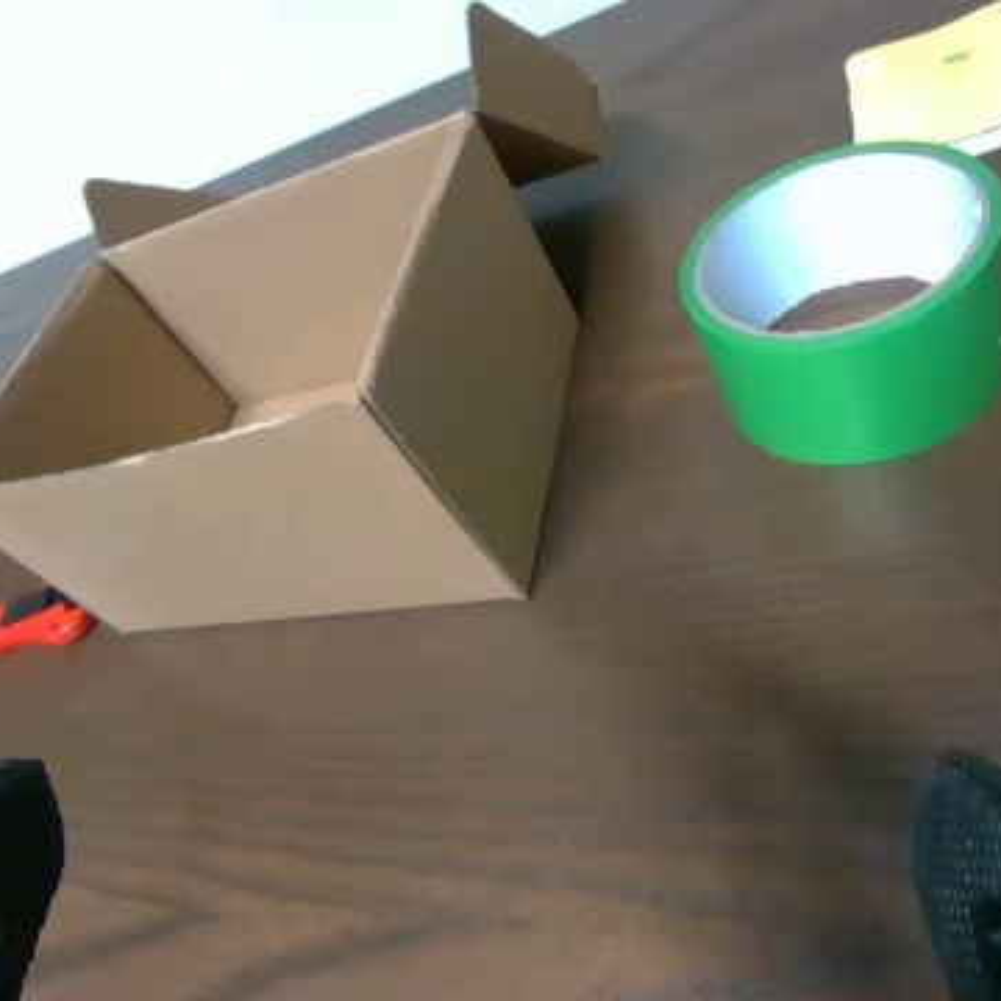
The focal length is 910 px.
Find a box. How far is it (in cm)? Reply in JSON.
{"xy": [259, 449], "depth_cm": 24.8}
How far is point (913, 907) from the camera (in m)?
0.19
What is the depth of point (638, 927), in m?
0.21
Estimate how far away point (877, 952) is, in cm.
18.9
